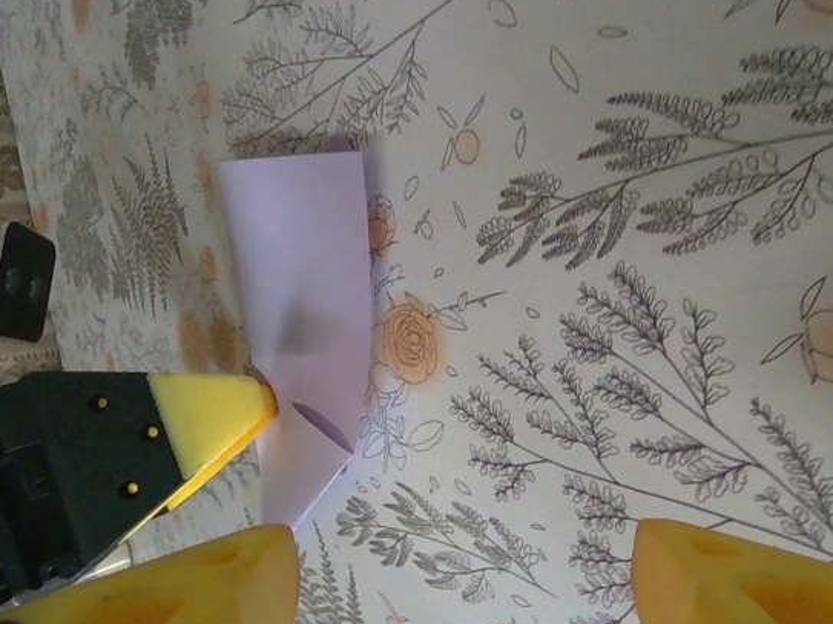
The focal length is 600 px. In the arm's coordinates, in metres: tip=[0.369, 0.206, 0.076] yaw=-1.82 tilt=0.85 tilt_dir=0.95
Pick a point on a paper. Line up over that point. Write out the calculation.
Paper: pixel (295, 209)
Spot straight below the gripper: (663, 446)
Offset right in the picture ≈ -0.148 m
Offset up in the picture ≈ 0.058 m
Picture right, in the arm's axes = (cos(yaw), sin(yaw)) = (cos(-1.82), sin(-1.82)) = (-0.247, -0.969)
Picture up, in the arm's axes = (-sin(yaw), cos(yaw)) = (0.969, -0.247)
Move = offset right · picture right + offset up · picture up = -0.148 · (-0.247, -0.969) + 0.058 · (0.969, -0.247) = (0.093, 0.129) m
Target = tip + move = (0.369, 0.206) + (0.093, 0.129) = (0.462, 0.335) m
Distance to move = √(0.093² + 0.129²) = 0.159 m
Already lined up (within 0.02 m)? 0.159 ≥ 0.02, so no
